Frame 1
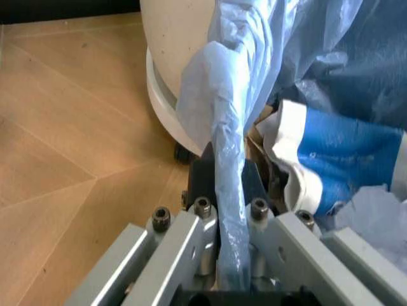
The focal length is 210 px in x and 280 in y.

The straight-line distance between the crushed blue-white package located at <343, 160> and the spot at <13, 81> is seventy centimetres.
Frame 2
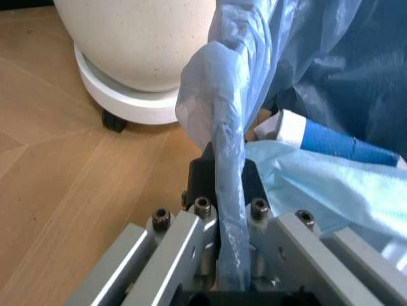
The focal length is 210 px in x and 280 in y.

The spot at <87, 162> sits forty-nine centimetres from the camera.
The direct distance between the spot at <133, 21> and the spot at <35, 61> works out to forty-six centimetres.
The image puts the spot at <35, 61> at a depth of fifty-nine centimetres.
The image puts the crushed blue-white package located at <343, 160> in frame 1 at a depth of seventeen centimetres.
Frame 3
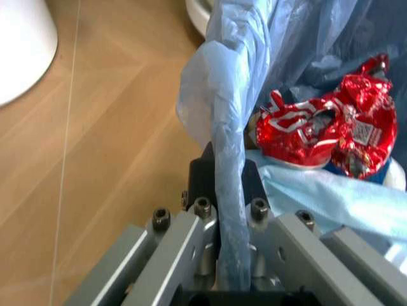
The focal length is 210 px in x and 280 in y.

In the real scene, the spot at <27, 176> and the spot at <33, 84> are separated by twenty-one centimetres, point to point.
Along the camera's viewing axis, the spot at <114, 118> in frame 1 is fifty-two centimetres out.
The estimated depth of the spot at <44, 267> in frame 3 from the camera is thirty-nine centimetres.
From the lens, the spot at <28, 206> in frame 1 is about forty-one centimetres away.
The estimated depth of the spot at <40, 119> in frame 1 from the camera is forty-nine centimetres.
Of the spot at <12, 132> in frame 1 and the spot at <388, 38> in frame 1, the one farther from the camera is the spot at <12, 132> in frame 1.
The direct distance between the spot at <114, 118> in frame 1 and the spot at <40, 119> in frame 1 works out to seventeen centimetres.
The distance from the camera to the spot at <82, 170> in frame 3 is forty-seven centimetres.
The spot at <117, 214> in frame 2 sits forty-five centimetres from the camera.
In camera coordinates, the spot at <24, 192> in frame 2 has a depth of forty-three centimetres.
